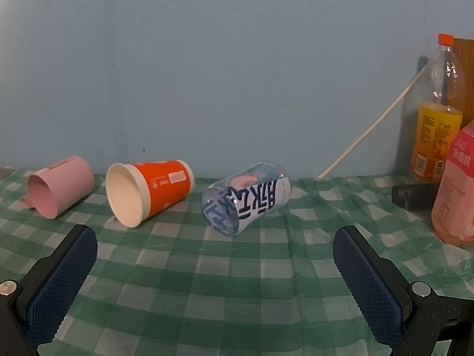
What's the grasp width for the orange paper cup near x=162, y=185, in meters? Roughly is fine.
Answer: My estimate is 0.07 m.
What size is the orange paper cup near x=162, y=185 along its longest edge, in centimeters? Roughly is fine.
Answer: Roughly 12 cm.
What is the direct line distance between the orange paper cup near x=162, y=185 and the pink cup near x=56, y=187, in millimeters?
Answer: Just about 158 mm.
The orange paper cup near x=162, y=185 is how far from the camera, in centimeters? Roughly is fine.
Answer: I'd say 37 cm.
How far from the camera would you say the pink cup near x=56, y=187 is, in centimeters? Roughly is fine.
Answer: Its depth is about 35 cm.
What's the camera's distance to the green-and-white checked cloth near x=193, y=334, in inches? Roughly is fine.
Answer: I'd estimate 8 in.
